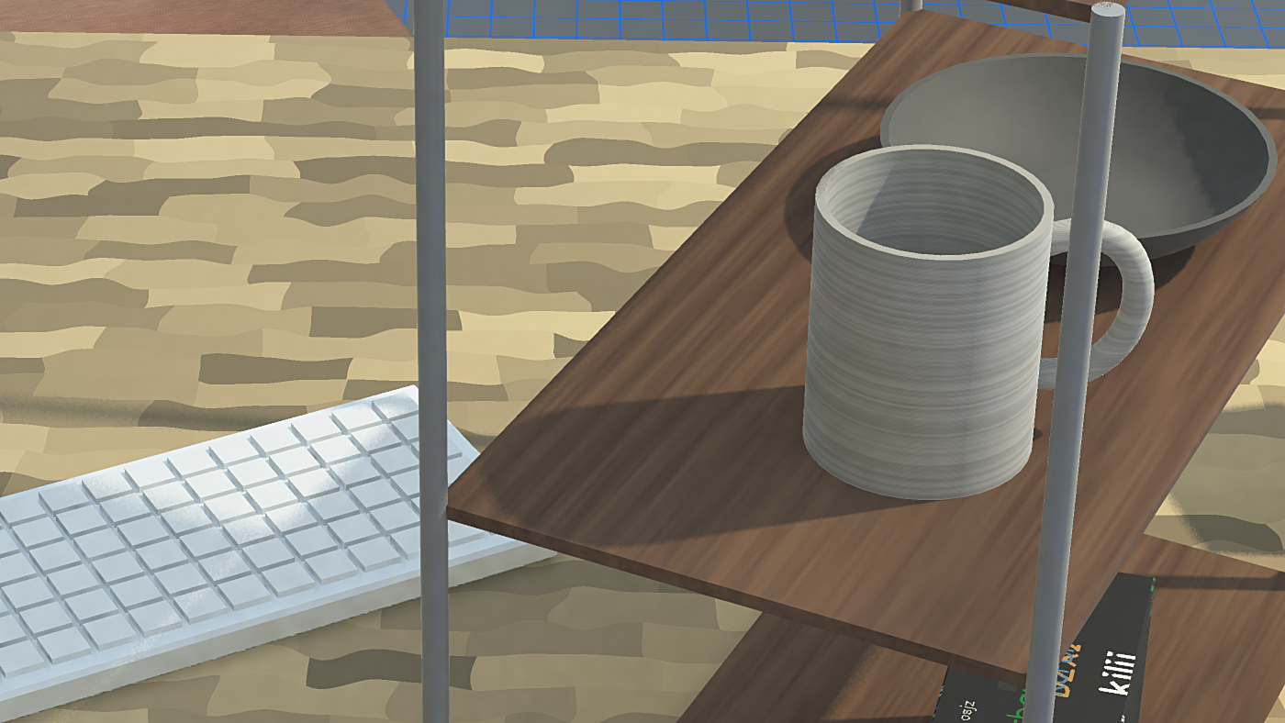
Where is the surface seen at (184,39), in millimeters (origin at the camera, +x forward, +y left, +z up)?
(1867, 239, 168)

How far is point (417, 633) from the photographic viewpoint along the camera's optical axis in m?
1.43

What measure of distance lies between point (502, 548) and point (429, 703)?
1.018 ft

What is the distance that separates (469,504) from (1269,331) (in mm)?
291

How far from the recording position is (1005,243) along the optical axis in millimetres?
1136

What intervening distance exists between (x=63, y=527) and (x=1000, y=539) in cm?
49.5

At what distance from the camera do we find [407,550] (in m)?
1.44

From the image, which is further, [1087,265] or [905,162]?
[905,162]

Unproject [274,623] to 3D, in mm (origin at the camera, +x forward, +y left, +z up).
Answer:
(1411, 145, -103)

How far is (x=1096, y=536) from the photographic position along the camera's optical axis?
1.10 m

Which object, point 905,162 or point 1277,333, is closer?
point 905,162

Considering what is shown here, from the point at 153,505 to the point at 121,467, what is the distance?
0.04m

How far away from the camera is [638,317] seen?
1.21 meters

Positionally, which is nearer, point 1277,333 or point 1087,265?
point 1087,265

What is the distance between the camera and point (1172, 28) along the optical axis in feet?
13.23

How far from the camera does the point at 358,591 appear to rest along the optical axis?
1426mm

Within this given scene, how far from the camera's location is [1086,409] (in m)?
1.17
